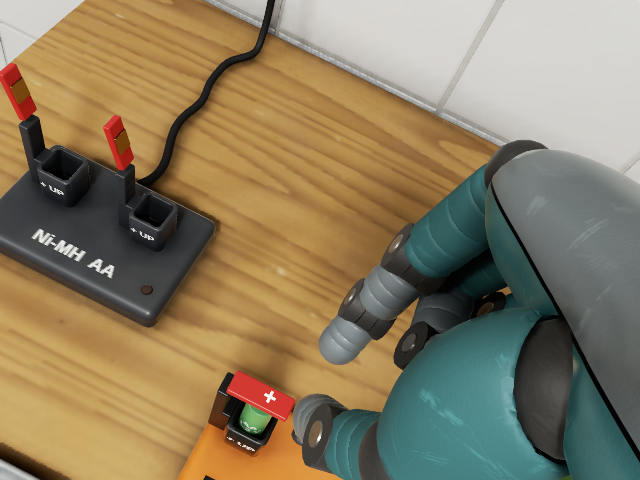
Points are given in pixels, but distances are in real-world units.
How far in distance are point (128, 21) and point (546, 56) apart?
327 mm

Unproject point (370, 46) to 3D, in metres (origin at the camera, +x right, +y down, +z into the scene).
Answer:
(0.041, -0.159, 0.504)

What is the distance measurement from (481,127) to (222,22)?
238mm

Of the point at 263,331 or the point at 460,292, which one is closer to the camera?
the point at 460,292

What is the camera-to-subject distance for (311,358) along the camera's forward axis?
14.96 inches

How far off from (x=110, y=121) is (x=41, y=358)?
139 millimetres

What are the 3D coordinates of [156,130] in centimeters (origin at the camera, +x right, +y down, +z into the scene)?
(-11.9, -7.9, 44.5)

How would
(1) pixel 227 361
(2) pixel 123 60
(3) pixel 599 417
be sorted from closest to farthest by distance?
(3) pixel 599 417 → (1) pixel 227 361 → (2) pixel 123 60

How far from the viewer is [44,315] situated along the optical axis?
1.163 feet

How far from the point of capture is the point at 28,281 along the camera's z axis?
36.3 cm

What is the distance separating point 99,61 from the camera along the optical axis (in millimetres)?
466

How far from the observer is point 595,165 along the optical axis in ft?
0.40

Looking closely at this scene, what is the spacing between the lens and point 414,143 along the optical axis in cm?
50.1

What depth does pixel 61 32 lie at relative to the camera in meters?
0.47

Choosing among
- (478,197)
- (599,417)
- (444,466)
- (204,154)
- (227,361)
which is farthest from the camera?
(204,154)

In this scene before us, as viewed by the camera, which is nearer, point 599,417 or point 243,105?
point 599,417

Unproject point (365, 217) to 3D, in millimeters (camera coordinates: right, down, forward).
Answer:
(33, -16, 448)

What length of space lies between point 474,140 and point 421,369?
0.44m

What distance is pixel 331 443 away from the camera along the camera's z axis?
0.493ft

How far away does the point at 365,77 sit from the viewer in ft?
1.74

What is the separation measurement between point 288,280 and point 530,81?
244mm

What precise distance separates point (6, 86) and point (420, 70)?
0.31 metres
